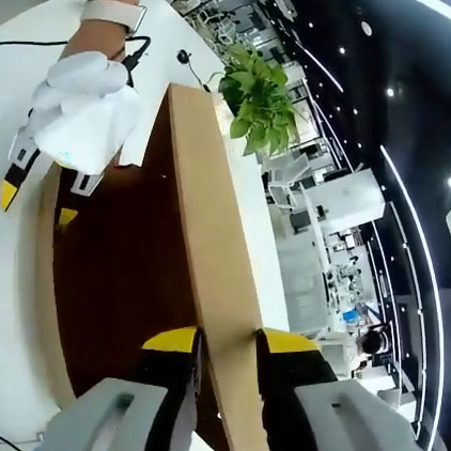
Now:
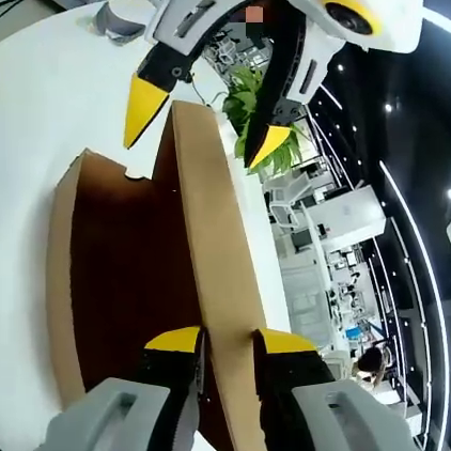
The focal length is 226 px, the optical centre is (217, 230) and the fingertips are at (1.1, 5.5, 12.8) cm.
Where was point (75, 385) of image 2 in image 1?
[61, 374]
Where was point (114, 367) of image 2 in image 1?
[104, 355]
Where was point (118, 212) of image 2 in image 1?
[105, 199]
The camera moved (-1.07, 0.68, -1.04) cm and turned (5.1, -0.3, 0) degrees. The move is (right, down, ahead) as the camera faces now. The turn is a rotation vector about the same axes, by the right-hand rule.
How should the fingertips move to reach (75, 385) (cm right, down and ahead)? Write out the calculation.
Same point in image 1: (61, 374)
Lens distortion: too large to triangulate
Estimated depth ≈ 13.8 cm
Right of the camera ≈ -13.0 cm
Down from the camera ≈ 14.1 cm
Offset = (right, down, depth) - fingertips = (-13.0, 14.1, 13.8) - (1.1, 5.5, 12.8) = (-14.1, 8.6, 1.0) cm
Would closing now pinch that exact spot? no
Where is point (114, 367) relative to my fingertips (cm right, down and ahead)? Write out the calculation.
Same point in image 1: (104, 355)
Lens distortion: too large to triangulate
Estimated depth ≈ 23.1 cm
Right of the camera ≈ -13.3 cm
Down from the camera ≈ 17.7 cm
Offset = (right, down, depth) - fingertips = (-13.3, 17.7, 23.1) - (1.1, 5.5, 12.8) = (-14.4, 12.2, 10.3) cm
Would closing now pinch that exact spot? no
